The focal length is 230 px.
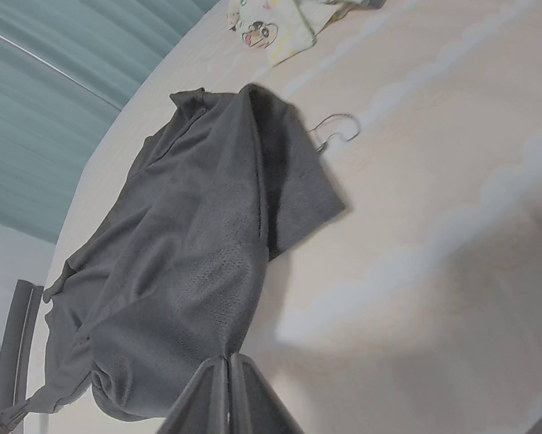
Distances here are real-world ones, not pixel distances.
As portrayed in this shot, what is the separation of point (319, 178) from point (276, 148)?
0.122 feet

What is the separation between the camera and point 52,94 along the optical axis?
3.269 ft

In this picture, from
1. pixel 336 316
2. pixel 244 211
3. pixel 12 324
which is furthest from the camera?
pixel 12 324

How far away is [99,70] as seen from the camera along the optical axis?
1.03 metres

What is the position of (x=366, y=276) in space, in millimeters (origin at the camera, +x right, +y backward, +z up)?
(40, -92, -23)

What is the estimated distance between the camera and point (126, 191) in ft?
0.94

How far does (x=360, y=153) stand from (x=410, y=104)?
0.04 metres

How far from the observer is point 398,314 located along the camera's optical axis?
80mm

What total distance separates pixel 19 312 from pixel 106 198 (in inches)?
79.62

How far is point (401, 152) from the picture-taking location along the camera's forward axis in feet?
0.35

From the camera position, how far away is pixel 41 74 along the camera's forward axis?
87.0 centimetres

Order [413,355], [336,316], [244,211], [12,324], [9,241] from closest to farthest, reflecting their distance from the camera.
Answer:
[413,355] → [336,316] → [244,211] → [12,324] → [9,241]

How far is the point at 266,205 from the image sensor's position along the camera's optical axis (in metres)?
0.12

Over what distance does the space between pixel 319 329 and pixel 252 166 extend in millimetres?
92

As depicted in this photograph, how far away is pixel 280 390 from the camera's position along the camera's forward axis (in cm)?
8.5

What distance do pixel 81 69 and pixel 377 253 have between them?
170.3 centimetres

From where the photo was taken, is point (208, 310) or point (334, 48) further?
point (334, 48)

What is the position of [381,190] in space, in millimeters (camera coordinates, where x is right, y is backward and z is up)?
(51, -106, 13)

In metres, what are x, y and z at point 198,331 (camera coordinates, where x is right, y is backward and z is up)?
(-0.036, -0.108, -0.059)

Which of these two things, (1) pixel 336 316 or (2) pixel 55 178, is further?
(2) pixel 55 178

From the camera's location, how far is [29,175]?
126.1 centimetres

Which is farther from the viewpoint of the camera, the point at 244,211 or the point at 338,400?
the point at 244,211

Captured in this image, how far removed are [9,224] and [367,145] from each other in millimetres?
2852
